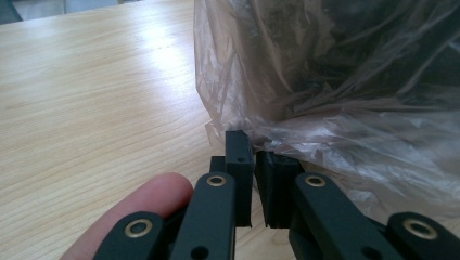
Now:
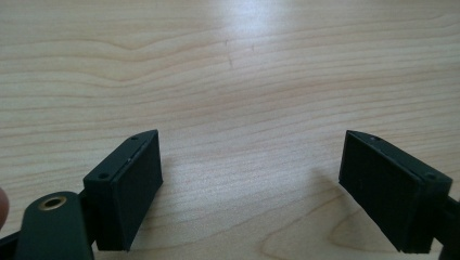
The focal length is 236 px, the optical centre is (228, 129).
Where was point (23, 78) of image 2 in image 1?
out of view
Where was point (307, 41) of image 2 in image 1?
[51, 178]
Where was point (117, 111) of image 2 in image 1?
out of view
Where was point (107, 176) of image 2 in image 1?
on the gripper
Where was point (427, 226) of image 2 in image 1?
on the gripper
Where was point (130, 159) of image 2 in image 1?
on the gripper
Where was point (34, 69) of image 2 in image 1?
out of view
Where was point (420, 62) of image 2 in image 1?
[147, 168]
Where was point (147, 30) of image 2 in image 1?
out of view
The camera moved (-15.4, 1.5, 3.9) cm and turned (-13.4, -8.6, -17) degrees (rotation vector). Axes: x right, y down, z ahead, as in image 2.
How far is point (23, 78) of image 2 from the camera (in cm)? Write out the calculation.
Same point in image 1: out of view, so can't triangulate
Depth ≈ 12.7 cm
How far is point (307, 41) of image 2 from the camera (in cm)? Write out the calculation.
Same point in image 1: (51, 178)
Lens distortion: small
With the camera's turn undone = (51, 178) rotated by (13.4, 8.6, 17) degrees = (102, 77)
Shift in x = 102 - 307 = -205 px
Pixels from centre = 102 - 228 = -126 px
Depth = (focal length · move right - pixels from centre · move ahead) / shift = (236 · (-15.4) - (-126) · 3.9) / (-205) = (-3634.4 - (-491.4)) / (-205) = -3143 / (-205) = 15.3 cm
